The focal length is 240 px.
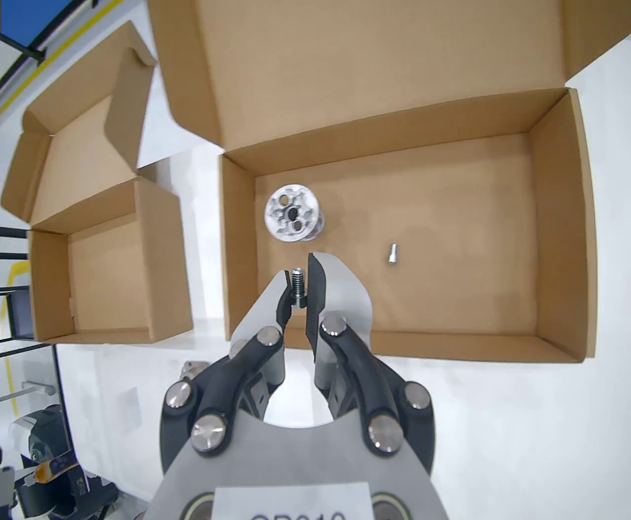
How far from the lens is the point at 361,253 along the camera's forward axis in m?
0.273

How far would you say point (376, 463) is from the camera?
0.052 metres

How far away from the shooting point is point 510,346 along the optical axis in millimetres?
205

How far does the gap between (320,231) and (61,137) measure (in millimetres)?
549

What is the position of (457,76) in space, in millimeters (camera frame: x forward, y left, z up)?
(179, -119, 146)

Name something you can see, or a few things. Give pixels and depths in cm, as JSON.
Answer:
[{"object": "short threaded bolt", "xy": [296, 284], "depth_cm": 12.2}, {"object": "round metal hub", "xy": [293, 219], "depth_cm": 24.3}, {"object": "small screw", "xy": [392, 256], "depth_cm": 25.8}]

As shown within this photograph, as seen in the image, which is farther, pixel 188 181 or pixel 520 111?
pixel 188 181

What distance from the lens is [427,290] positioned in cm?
25.2

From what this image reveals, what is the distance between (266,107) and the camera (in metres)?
0.225

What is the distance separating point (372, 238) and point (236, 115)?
194mm

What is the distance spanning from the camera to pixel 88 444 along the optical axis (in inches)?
17.63

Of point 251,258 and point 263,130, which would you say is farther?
point 251,258

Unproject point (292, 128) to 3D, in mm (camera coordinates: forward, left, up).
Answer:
(228, 19, 125)

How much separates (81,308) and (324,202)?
1.683 feet

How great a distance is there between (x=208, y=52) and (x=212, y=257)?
0.245 m

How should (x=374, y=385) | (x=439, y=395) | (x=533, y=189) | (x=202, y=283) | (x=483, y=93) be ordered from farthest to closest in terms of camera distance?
1. (x=202, y=283)
2. (x=439, y=395)
3. (x=533, y=189)
4. (x=483, y=93)
5. (x=374, y=385)

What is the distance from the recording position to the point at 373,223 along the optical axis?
0.884ft

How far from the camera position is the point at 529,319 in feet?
0.725
